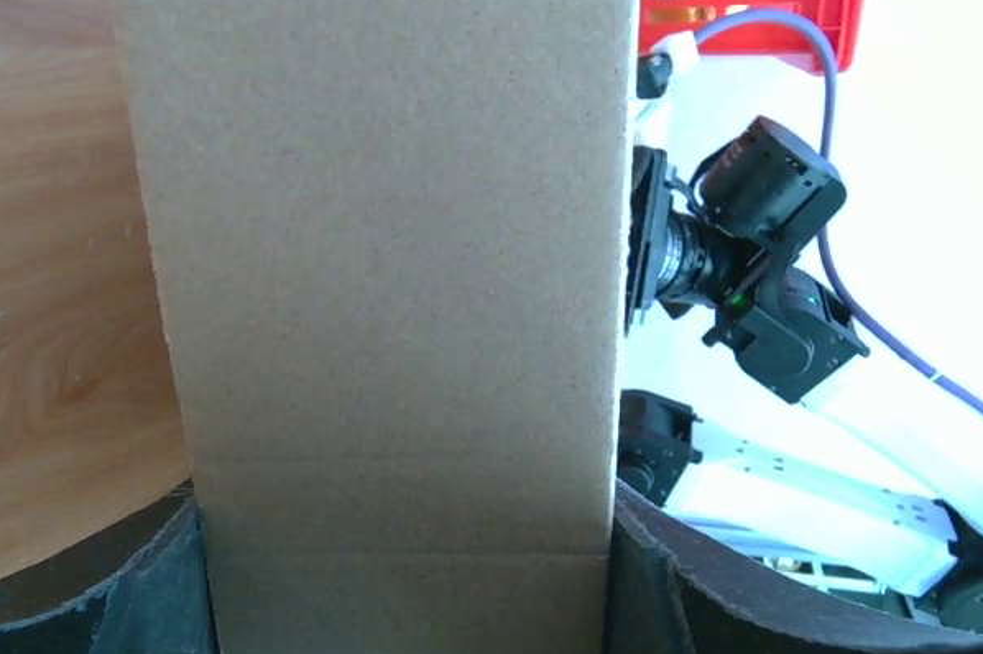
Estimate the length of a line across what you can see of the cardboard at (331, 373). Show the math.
Actual span ≈ 5.8 cm
Edge pixels: (175, 373), (613, 373)
Apparent span = 613 - 175 = 438 px
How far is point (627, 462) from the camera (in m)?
0.528
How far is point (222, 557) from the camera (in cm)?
10.5
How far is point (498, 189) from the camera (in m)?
0.085
